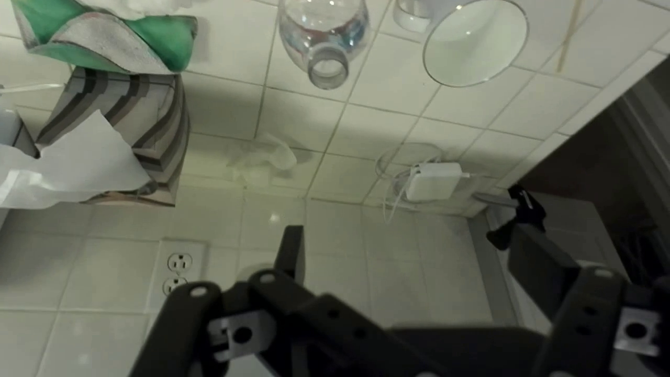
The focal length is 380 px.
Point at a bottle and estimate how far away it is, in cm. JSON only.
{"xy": [324, 25], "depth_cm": 26.3}
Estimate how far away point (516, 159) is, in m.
0.670
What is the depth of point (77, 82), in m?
0.422
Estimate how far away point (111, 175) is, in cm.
37.5
